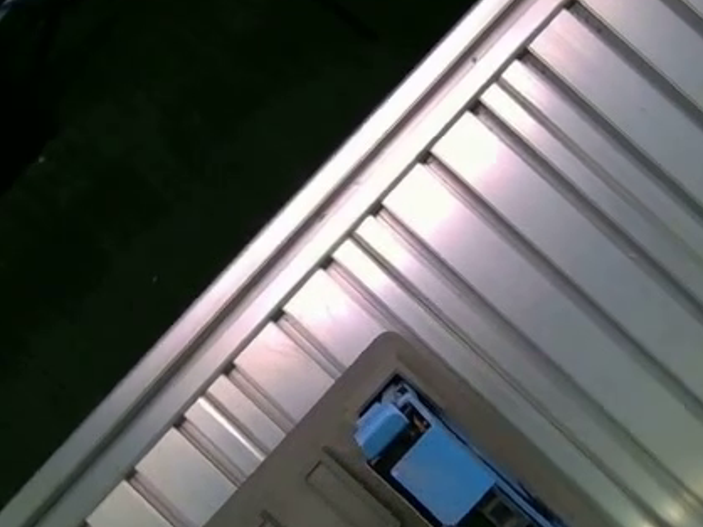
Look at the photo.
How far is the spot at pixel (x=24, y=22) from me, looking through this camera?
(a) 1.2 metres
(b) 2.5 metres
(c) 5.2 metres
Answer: a
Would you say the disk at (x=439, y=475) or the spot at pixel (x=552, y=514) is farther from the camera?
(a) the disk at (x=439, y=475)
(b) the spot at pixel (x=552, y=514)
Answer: b
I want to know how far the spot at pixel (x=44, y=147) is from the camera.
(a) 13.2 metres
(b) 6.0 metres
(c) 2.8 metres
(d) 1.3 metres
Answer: d
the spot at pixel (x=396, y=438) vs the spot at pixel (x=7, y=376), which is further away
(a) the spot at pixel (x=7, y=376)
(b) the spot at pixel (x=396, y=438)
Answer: a
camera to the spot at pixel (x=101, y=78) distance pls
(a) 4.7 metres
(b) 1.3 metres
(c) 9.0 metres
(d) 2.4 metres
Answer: b
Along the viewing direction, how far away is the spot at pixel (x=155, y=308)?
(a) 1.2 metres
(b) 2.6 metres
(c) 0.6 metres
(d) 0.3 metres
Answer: a
